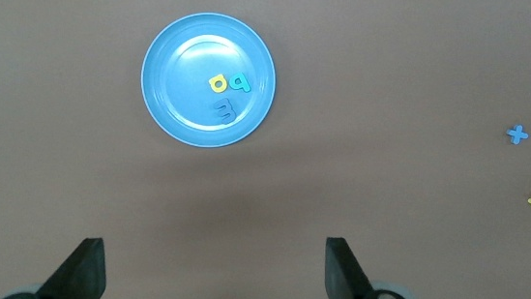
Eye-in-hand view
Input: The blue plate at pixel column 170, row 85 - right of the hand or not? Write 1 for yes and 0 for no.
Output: 0
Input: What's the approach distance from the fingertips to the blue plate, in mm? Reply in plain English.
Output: Moving straight along its axis, the tool tip reaches the level of the blue plate after 409 millimeters.
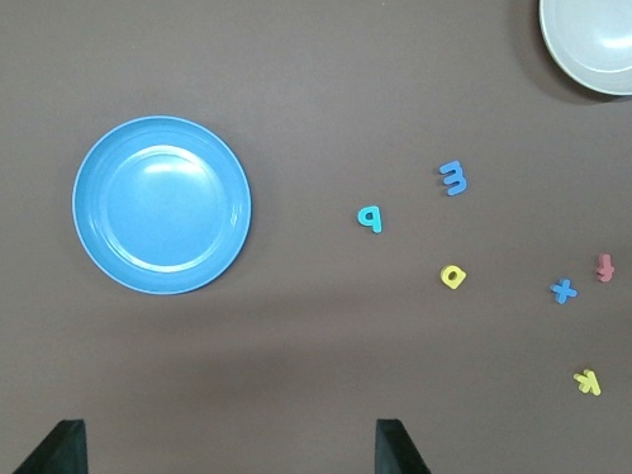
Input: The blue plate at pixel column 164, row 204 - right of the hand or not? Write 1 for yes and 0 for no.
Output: 0
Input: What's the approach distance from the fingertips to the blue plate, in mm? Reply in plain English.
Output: Moving straight along its axis, the tool tip reaches the level of the blue plate after 402 millimeters.
